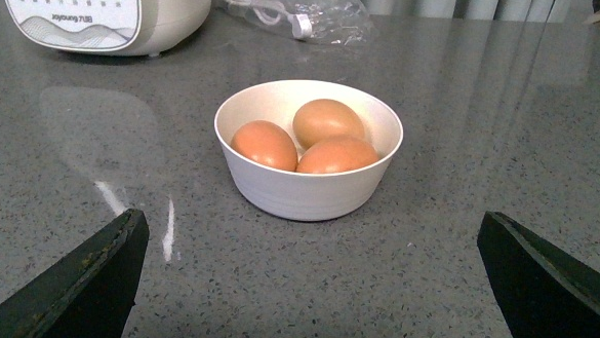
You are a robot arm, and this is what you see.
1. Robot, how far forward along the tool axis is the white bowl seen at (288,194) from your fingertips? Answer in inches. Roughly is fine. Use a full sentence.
Projected onto the approach axis, the distance from the fingertips to the white bowl seen at (288,194) comes to 4 in.
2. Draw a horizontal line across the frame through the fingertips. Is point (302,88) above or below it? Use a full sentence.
Point (302,88) appears above the fingertips in the frame.
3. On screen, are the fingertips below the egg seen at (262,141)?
Yep.
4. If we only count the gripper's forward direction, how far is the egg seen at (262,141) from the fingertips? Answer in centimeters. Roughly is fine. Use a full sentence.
Along where the gripper points, the separation between its tips and the egg seen at (262,141) is 14 cm.
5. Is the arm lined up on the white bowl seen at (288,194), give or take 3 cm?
Nope
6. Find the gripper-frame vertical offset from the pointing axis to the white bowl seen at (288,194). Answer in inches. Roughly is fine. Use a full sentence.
In the end effector's frame, the vertical correction needed to align with the white bowl seen at (288,194) is 3 in down.
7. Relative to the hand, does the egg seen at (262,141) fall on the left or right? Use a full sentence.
The lateral correction needed for the egg seen at (262,141) is to the left.
